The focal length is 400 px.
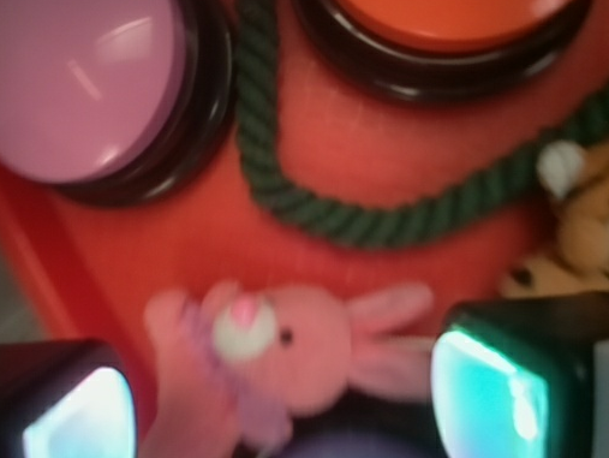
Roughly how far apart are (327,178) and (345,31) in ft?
0.135

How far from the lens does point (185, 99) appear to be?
103mm

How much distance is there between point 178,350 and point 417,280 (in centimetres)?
7.2

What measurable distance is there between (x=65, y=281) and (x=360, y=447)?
105 mm

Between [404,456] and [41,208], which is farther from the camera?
[41,208]

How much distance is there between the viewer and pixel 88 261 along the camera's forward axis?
134 mm

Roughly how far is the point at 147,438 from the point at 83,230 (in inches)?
2.89

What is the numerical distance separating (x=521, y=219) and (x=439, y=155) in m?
0.030

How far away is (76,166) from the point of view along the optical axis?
0.333ft

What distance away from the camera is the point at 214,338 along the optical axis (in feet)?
0.337

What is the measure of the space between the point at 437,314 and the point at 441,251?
0.73 inches

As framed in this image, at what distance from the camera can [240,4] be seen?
111mm

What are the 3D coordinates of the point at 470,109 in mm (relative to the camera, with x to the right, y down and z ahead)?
(48, -34, 114)

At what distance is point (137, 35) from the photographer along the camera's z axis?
96 mm

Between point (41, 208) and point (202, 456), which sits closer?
point (202, 456)

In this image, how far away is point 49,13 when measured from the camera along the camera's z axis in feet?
0.325

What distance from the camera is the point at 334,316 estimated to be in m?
0.105

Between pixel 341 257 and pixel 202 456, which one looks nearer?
pixel 202 456

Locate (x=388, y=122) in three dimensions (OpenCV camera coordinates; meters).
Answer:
(0.025, -0.032, 0.118)

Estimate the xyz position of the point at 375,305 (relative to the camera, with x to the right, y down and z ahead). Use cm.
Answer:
(2.0, 2.2, 11.3)

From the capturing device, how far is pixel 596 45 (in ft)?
0.354
